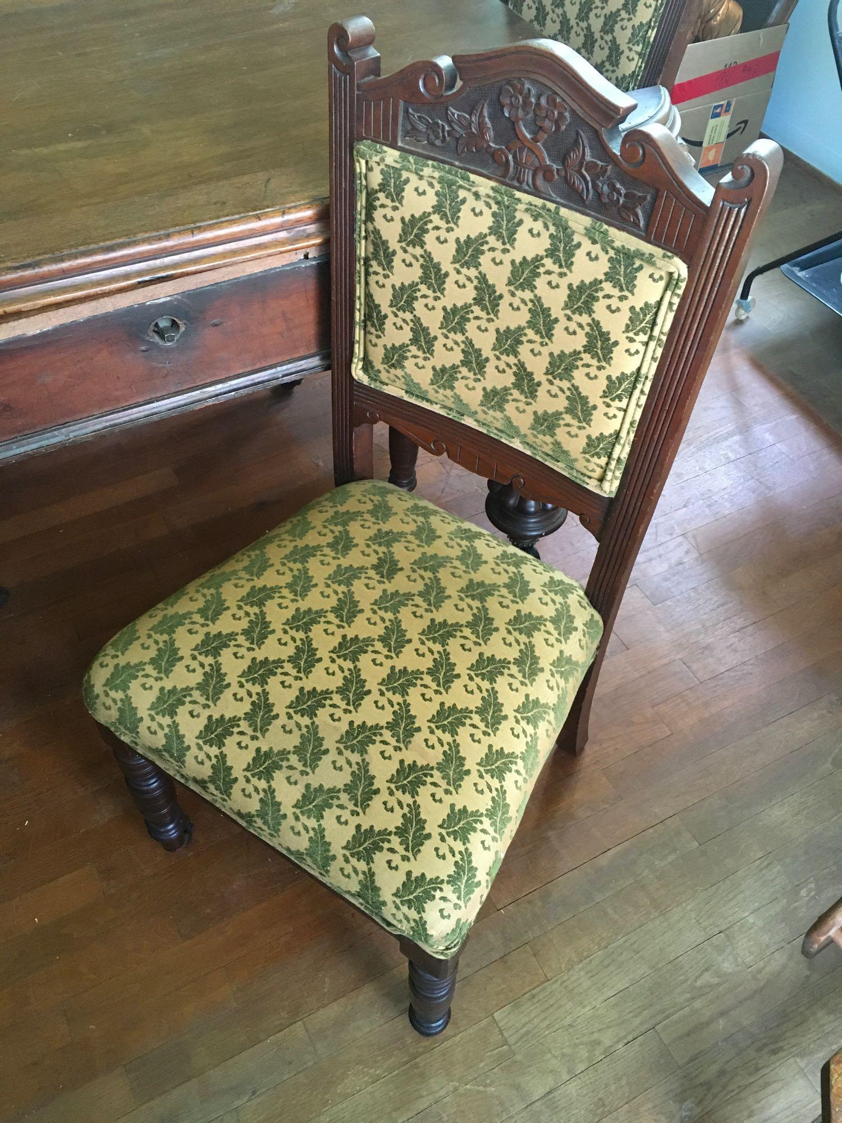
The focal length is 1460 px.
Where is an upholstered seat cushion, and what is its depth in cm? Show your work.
Location: (364, 696)
Endpoints: (103, 651), (557, 732)
Span in pixels = √((557 − 103)² + (732 − 651)²) = 461 px
Physical span ≈ 49.3 cm
Depth = focal length × physical span / span in pixels = 1460 × 49.3 / 461 = 156.1 cm
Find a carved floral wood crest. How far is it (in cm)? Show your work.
Location: (531, 146)
Endpoints: (405, 103), (650, 197)
Span in pixels = √((650 − 405)² + (197 − 103)²) = 262 px
Physical span ≈ 25.0 cm
Depth = focal length × physical span / span in pixels = 1460 × 25.0 / 262 = 139.3 cm
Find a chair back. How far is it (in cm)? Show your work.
Location: (526, 277)
Endpoints: (360, 17), (630, 569)
Span in pixels = √((630 − 360)² + (569 − 17)²) = 614 px
Physical span ≈ 61.9 cm
Depth = focal length × physical span / span in pixels = 1460 × 61.9 / 614 = 147.2 cm
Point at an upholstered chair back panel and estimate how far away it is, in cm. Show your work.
Location: (507, 310)
Endpoints: (359, 202), (639, 407)
Span in pixels = √((639 − 359)² + (407 − 202)²) = 347 px
Physical span ≈ 35.7 cm
Depth = focal length × physical span / span in pixels = 1460 × 35.7 / 347 = 150.2 cm
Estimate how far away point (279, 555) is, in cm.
167.7
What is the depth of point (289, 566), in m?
1.660
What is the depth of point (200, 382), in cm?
167.0
